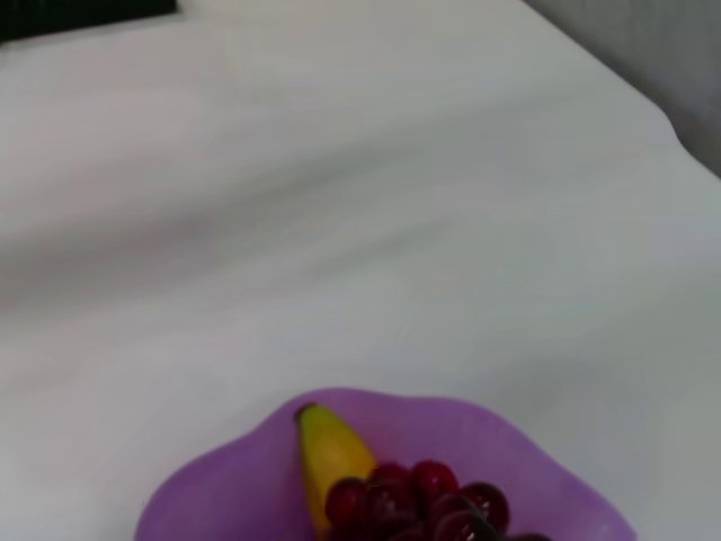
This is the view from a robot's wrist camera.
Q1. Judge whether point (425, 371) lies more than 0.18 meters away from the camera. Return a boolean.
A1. true

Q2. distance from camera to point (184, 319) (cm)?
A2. 38.1

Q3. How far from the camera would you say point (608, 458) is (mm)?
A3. 363

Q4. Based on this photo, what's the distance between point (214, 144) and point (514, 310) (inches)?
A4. 9.2

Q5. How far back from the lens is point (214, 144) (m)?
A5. 0.475

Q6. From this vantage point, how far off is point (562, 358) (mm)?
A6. 400

